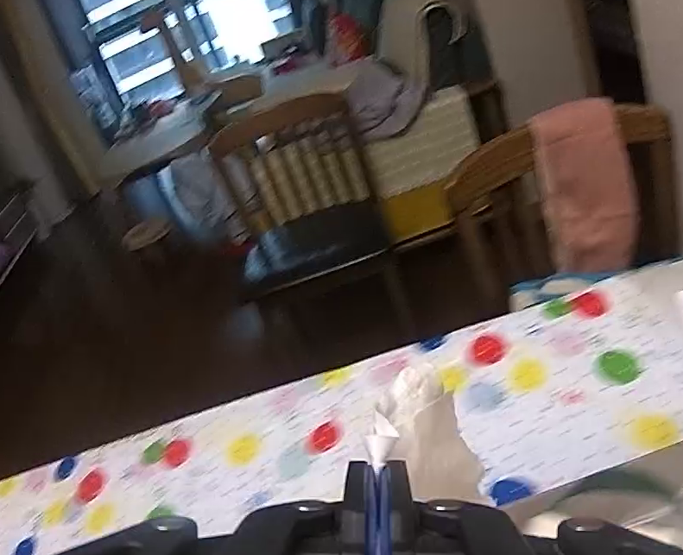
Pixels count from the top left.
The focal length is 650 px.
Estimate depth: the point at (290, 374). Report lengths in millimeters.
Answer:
1964
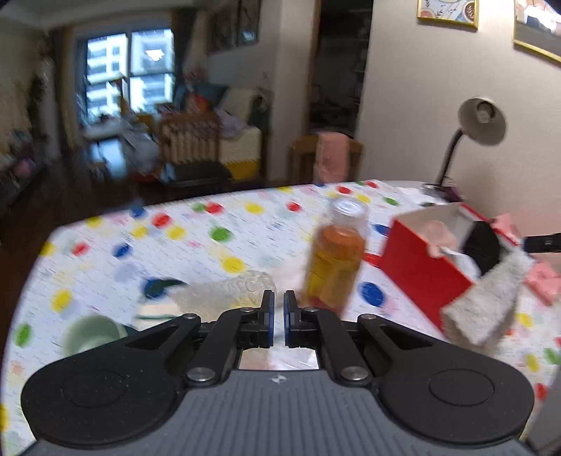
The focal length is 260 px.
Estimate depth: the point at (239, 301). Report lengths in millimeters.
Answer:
349
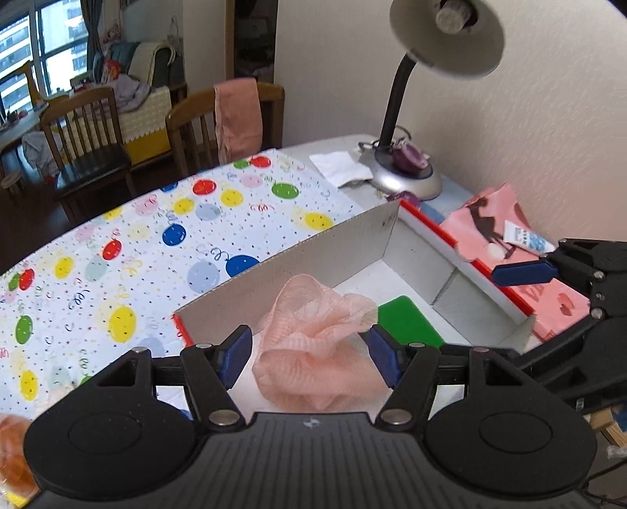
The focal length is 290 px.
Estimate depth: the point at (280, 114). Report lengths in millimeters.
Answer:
966
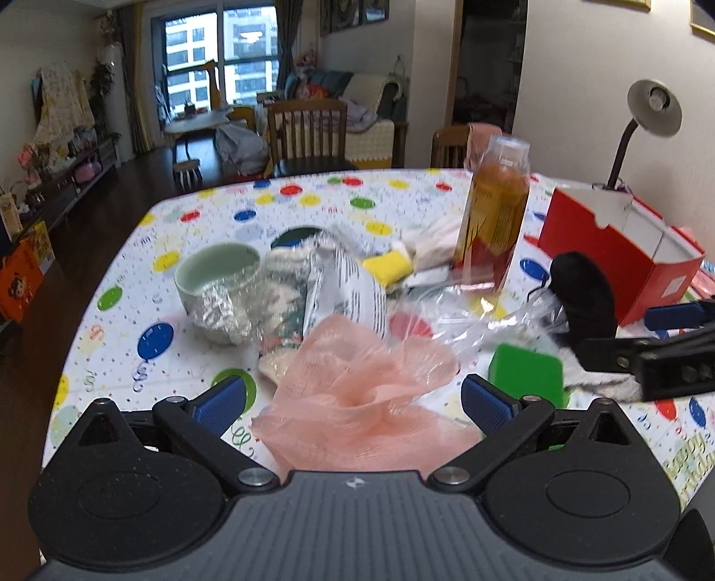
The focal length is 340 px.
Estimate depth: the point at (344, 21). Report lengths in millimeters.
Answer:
2456
